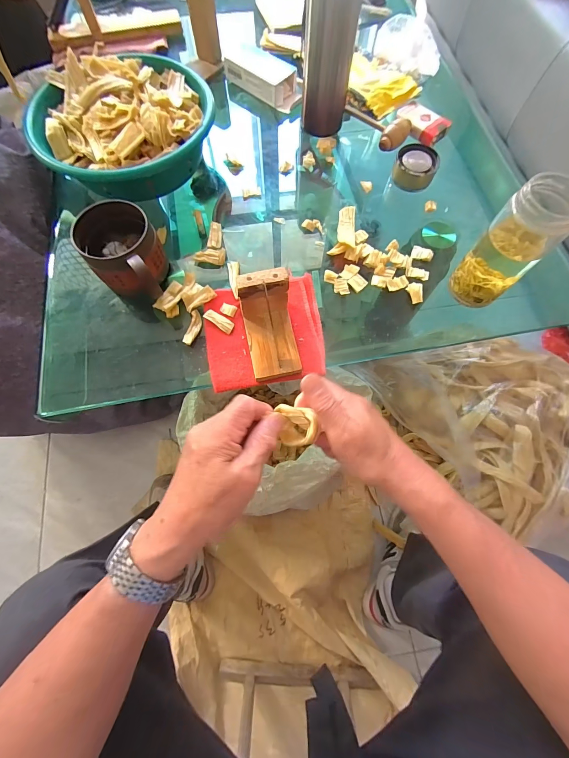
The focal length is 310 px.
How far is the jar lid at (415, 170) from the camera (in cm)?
50.1
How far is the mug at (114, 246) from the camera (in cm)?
41.0
